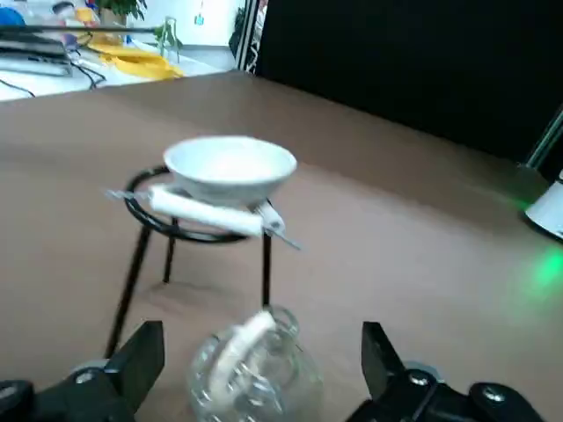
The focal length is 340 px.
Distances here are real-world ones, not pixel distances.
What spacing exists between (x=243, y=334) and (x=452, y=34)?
129.2cm

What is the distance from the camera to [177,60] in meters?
1.146

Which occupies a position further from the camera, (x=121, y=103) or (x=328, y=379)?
(x=121, y=103)

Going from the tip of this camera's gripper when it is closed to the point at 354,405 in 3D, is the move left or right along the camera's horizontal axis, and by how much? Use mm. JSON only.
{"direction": "right", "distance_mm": 60}

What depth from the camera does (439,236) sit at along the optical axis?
526 millimetres

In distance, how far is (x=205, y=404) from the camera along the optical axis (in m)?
0.179

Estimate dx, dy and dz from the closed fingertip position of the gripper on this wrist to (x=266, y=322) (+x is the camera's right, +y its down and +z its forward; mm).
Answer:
(0, 3, 15)

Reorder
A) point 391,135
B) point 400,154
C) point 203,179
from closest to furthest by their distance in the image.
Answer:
point 203,179 → point 400,154 → point 391,135

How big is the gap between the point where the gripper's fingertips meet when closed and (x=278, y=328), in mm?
26

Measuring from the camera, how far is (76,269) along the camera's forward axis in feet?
0.937

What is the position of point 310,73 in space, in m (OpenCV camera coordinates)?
(0.106, -0.541, 1.290)

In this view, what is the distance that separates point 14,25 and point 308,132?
2.488 ft

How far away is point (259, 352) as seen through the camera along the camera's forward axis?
0.175 meters

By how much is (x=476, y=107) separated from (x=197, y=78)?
95.0 centimetres

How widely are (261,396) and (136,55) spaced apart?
42.03 inches

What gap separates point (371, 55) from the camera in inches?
47.48

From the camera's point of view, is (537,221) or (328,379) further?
(537,221)

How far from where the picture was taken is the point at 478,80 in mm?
1149

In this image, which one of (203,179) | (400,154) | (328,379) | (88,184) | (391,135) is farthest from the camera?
(391,135)

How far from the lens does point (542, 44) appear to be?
42.08 inches

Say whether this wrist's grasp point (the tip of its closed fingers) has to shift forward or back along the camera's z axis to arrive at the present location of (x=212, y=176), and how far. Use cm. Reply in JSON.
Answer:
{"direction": "forward", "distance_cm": 2.4}

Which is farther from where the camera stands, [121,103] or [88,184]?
[121,103]

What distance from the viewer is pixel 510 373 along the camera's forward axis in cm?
31.3

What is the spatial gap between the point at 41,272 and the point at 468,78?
1.314m

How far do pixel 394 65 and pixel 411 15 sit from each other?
158 millimetres

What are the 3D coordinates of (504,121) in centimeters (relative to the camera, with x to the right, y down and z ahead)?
(77.5, -33.0, 118.3)

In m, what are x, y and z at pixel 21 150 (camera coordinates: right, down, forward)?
(-0.328, -0.082, 0.424)
